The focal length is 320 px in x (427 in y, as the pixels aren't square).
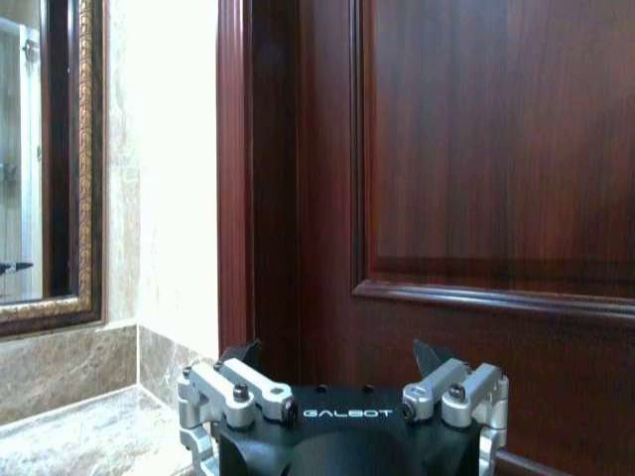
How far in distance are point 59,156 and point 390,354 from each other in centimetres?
172.3

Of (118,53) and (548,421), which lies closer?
(548,421)

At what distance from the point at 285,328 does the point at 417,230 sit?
0.255m

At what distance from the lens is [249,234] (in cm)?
50.4

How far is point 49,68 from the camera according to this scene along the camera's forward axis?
1.460 m

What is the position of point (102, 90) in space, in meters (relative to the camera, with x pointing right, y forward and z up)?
(-0.500, 0.726, 0.258)

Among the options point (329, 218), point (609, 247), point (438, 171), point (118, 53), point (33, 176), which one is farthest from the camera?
point (33, 176)

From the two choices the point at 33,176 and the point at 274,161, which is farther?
the point at 33,176

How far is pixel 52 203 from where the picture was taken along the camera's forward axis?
145.8 cm

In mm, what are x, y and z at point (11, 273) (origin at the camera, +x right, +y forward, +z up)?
(-1755, 1802, -133)

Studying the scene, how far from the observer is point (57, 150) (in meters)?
1.476

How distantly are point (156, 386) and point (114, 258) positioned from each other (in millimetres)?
250

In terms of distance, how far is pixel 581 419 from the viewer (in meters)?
0.309

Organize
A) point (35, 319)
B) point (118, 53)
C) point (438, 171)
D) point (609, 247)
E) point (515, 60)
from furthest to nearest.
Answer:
point (118, 53)
point (35, 319)
point (438, 171)
point (515, 60)
point (609, 247)

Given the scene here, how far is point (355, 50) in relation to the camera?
486mm

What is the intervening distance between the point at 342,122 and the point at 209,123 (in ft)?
0.853

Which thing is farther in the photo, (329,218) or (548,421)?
(329,218)

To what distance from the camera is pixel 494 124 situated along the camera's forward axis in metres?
0.361

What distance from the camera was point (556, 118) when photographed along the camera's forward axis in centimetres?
32.3

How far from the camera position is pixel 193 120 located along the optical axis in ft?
2.089

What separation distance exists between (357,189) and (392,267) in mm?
103

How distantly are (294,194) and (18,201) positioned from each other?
209.6 cm

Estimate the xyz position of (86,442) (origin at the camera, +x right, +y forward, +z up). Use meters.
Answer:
(-0.412, 0.557, -0.264)
